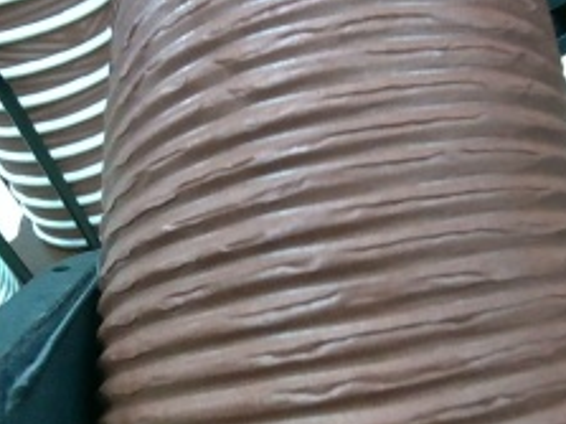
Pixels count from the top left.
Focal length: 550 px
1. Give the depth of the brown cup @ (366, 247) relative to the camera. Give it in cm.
The brown cup @ (366, 247) sits about 5.2cm away.
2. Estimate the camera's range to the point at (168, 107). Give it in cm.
About 6.6cm from the camera.
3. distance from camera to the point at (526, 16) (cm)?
Looks like 6.9cm.
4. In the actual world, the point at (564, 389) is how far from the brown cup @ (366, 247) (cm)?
It comes to 2.5cm.
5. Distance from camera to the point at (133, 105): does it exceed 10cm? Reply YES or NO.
NO
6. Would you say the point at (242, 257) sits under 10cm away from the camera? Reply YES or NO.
YES
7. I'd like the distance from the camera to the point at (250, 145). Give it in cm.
Close to 5.9cm.
